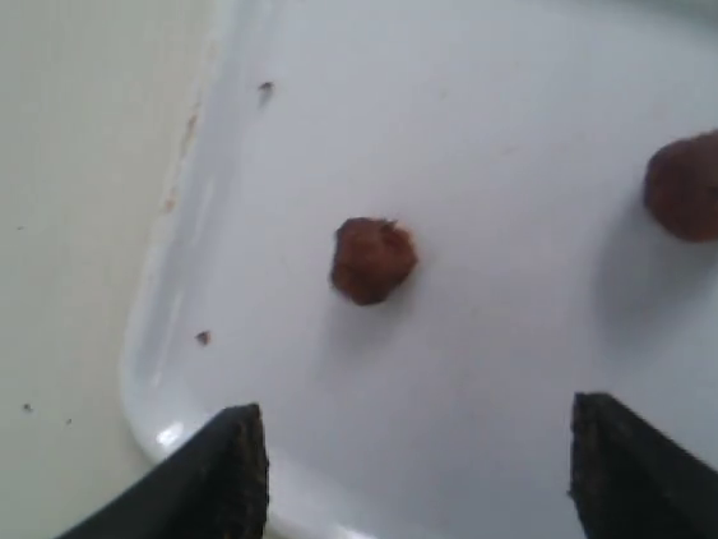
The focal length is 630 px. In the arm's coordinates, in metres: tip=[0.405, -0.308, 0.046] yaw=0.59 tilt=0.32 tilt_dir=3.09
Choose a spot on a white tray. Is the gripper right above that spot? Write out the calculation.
White tray: at (498, 127)
Spot straight below the gripper: (471, 350)
Error right in the image ~ 0.005 m
Error up in the image ~ 0.064 m
Image right, in the arm's axes = (cos(yaw), sin(yaw)) = (cos(0.59), sin(0.59)) = (0.831, 0.556)
Image up, in the arm's axes = (-sin(yaw), cos(yaw)) = (-0.556, 0.831)
Move = error right * image right + error up * image up = 0.005 * (0.831, 0.556) + 0.064 * (-0.556, 0.831) = (-0.031, 0.056) m
Target = tip + move = (0.405, -0.308) + (-0.031, 0.056) = (0.374, -0.252) m
Length of the move = sqrt((-0.031)**2 + 0.056**2) = 0.064 m
Lined up (within 0.02 m)? 0.064 >= 0.02, so no
